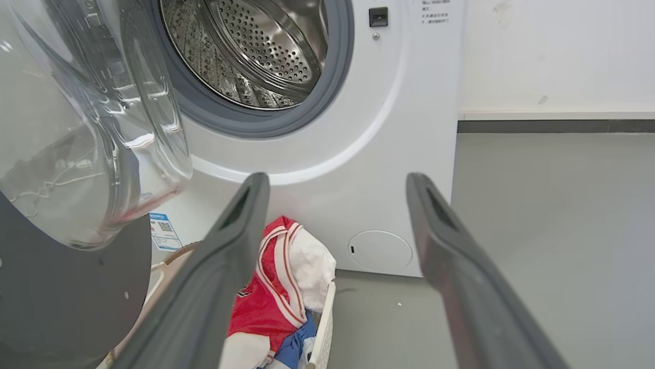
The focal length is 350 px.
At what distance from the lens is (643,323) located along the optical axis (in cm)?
55.1

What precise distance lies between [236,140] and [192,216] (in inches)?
8.34

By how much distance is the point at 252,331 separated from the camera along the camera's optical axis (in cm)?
54.5

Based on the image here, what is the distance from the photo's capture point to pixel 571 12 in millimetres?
822

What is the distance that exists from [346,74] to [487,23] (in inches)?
25.31

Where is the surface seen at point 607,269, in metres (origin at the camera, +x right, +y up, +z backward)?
(0.519, -0.158, -0.639)

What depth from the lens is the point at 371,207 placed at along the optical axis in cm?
56.6

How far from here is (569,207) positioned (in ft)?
2.541

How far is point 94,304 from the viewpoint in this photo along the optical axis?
275 mm

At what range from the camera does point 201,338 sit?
6.9cm

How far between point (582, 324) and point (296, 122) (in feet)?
1.855

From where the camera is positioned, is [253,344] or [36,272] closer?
[36,272]

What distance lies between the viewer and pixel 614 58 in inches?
33.90

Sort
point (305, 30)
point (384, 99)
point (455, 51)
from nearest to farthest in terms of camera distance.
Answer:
point (455, 51)
point (384, 99)
point (305, 30)

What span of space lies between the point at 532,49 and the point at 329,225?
75.0cm

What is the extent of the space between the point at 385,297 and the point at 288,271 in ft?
0.669

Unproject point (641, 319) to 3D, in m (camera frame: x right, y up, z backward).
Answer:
(0.512, -0.220, -0.556)

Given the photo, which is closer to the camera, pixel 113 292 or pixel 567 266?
pixel 113 292

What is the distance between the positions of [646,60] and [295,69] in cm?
90.3

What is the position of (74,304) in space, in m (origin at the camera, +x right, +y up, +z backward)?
(-0.181, -0.086, -0.252)

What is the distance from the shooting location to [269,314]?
0.570 meters

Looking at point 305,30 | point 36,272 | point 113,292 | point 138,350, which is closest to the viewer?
point 138,350
